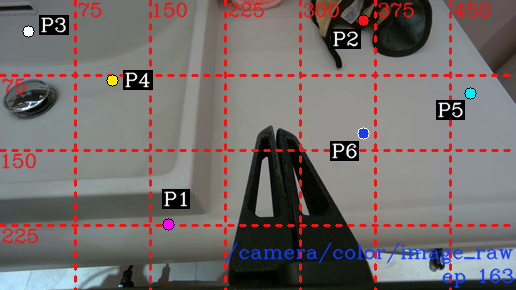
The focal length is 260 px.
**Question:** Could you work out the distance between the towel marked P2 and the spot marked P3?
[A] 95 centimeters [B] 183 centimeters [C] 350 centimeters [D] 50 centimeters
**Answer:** D

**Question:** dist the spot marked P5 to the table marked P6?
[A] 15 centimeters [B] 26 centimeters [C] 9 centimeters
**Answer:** A

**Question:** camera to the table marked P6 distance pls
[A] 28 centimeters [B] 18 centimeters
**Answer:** A

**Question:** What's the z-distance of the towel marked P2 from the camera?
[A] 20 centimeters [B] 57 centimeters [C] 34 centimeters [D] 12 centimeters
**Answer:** C

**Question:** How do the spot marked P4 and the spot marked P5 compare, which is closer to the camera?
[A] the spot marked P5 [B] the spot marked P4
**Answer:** A

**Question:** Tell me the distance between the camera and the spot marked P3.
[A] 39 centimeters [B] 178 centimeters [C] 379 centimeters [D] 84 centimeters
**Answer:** A

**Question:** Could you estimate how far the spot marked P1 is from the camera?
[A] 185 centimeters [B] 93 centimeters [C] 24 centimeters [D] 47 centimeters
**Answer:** C

